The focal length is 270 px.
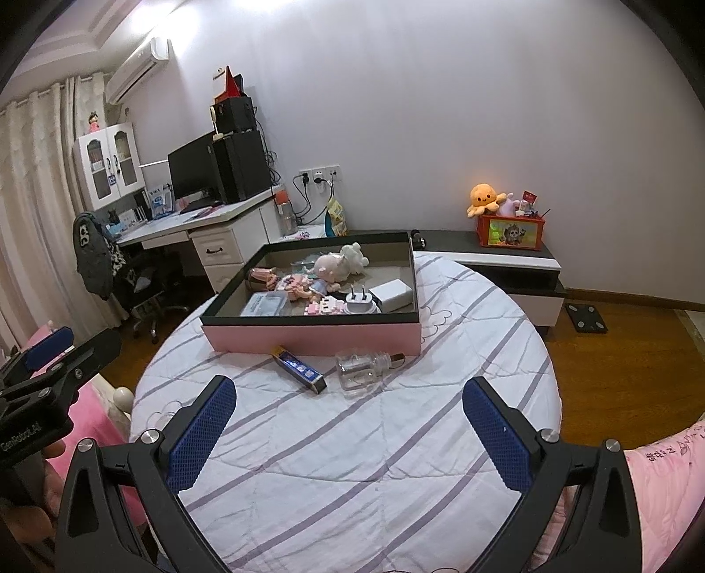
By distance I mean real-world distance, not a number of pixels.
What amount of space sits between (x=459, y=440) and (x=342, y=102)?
1.494 meters

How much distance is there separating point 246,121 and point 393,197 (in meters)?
0.915

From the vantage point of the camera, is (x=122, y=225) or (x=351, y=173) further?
(x=122, y=225)

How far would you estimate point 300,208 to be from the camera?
1547 mm

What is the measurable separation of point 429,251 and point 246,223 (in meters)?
0.883

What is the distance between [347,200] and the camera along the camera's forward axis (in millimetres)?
1458

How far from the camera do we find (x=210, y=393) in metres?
0.090

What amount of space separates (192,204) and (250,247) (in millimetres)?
801

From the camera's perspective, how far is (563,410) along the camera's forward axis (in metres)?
0.780

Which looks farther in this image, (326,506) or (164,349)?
(164,349)

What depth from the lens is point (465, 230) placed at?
4.421 ft

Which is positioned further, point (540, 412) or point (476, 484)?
point (540, 412)

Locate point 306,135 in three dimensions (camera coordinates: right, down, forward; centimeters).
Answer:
(-23.0, -92.4, 128.9)

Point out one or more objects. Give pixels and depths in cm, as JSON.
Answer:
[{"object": "striped bed cover", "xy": [375, 463], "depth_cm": 19.8}, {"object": "pink box", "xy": [309, 337], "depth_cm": 30.5}, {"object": "orange toy box", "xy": [511, 232], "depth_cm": 107.2}, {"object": "blue rectangular stick", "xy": [302, 369], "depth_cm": 28.2}, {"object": "doll", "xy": [328, 269], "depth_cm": 38.1}, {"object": "white plug", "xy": [359, 300], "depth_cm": 30.2}]

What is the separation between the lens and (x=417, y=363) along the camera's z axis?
285 millimetres

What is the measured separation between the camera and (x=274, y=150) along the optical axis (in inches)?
54.39

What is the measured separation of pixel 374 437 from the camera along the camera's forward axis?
220 millimetres

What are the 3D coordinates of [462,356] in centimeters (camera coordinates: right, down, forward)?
(12.7, 6.0, 27.8)
